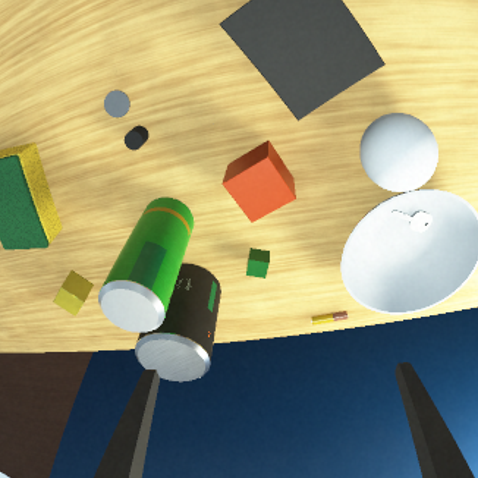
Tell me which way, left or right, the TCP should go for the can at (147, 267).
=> left
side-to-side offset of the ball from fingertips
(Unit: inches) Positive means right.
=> 3.8
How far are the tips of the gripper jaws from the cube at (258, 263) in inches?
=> 9.7
